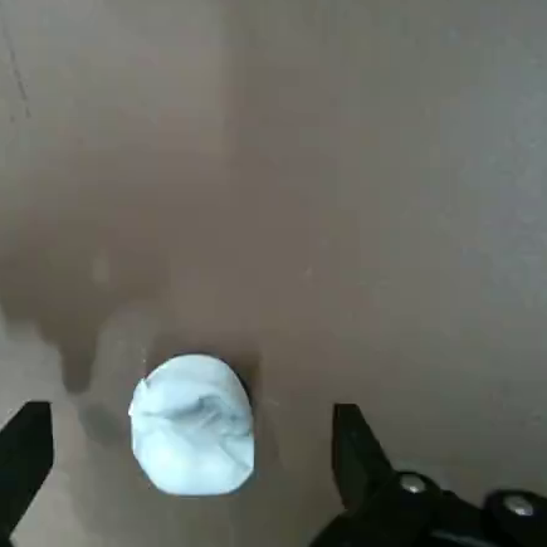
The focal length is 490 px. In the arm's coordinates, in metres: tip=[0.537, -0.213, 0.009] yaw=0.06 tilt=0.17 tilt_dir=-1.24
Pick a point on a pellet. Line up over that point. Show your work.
Pellet: at (190, 443)
Going straight down, the gripper lands at: (195, 412)
Gap right in the image: about -0.001 m
Gap up in the image: about -0.004 m
Image right, in the arm's axes = (cos(yaw), sin(yaw)) = (cos(0.06), sin(0.06)) = (0.998, 0.060)
Image up, in the arm's axes = (-sin(yaw), cos(yaw)) = (-0.060, 0.998)
Move = gap right * image right + gap up * image up = -0.001 * (0.998, 0.060) + (-0.004) * (-0.060, 0.998) = (-0.001, -0.004) m
New position = tip + move = (0.537, -0.213) + (-0.001, -0.004) = (0.536, -0.217) m
Distance to move = sqrt((-0.001)^2 + (-0.004)^2) = 0.004 m
Lined up to begin with (within 0.02 m)? 0.004 < 0.02, so yes
